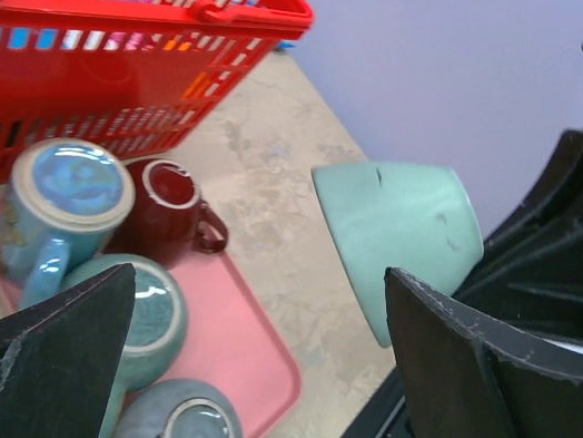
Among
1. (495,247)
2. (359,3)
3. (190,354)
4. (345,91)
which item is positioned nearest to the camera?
(495,247)

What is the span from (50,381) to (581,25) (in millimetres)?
778

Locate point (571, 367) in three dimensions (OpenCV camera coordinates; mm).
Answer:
(44, 23, 69)

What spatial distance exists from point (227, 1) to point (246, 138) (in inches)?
8.85

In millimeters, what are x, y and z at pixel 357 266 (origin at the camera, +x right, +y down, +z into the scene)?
(27, 20, 180)

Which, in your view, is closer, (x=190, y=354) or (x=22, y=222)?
(x=22, y=222)

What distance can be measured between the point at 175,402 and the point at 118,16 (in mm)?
255

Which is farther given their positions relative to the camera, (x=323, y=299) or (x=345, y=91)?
(x=345, y=91)

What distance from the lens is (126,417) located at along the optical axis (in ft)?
0.981

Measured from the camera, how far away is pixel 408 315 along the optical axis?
0.122m

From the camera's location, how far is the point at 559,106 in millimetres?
666

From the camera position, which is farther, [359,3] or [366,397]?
[359,3]

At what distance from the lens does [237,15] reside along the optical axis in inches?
12.41

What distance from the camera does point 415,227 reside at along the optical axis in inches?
7.28

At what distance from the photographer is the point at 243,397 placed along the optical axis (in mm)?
429

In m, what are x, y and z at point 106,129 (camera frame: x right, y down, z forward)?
(-0.173, -0.083, 0.398)

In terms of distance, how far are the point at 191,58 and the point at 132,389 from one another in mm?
264

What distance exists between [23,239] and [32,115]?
3.67 inches

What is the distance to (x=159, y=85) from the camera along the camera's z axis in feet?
1.230

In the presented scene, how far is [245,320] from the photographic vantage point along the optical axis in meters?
0.476

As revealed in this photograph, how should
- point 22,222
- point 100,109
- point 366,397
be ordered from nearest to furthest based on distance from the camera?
point 22,222 → point 100,109 → point 366,397

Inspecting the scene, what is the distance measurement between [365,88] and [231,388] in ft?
2.059

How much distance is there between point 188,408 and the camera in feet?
1.000
